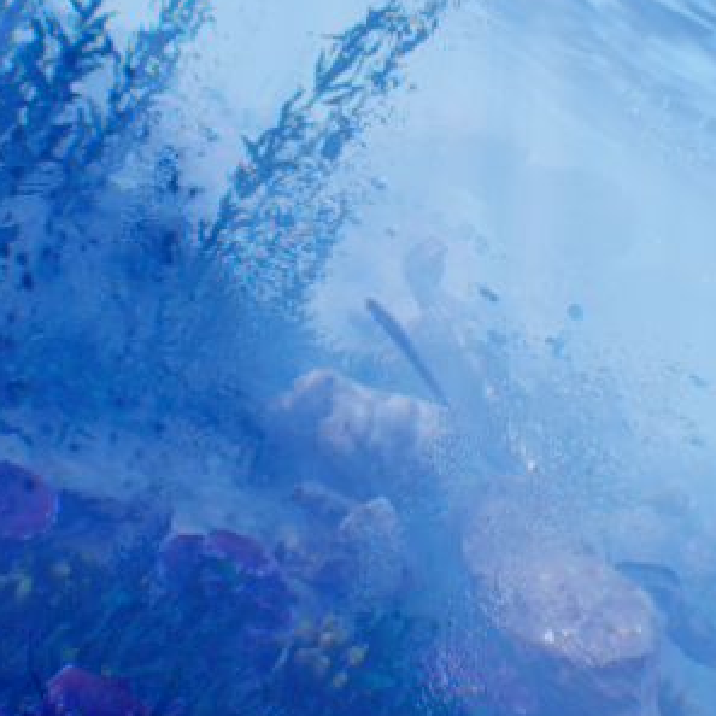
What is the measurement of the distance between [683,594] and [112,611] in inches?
374

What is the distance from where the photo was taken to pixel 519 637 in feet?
38.3

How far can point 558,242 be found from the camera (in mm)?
42429

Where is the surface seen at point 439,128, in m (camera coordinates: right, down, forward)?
(4.38, -12.12, 39.17)

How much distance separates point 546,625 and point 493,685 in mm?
1075

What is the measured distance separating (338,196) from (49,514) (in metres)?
26.6

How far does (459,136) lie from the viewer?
38.2 metres

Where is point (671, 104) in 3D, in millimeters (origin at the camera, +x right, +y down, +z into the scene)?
(12787, -10311, 28782)

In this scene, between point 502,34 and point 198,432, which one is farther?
point 502,34

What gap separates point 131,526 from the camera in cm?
1091

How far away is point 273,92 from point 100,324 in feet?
112

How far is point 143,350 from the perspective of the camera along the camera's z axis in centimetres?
1335

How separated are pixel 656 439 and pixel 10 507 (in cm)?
2799

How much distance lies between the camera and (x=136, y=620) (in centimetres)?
886

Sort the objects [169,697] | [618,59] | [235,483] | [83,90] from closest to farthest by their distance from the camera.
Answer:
[169,697] → [235,483] → [618,59] → [83,90]

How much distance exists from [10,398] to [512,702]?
7968 millimetres

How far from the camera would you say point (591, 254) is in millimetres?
42443

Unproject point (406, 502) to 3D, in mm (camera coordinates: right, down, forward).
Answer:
(1044, 2667, 15397)

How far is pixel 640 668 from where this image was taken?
410 inches

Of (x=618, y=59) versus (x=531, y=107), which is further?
(x=531, y=107)

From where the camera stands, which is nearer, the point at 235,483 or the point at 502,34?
the point at 235,483

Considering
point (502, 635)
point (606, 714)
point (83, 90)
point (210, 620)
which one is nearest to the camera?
point (210, 620)

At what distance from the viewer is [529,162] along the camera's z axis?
150 feet
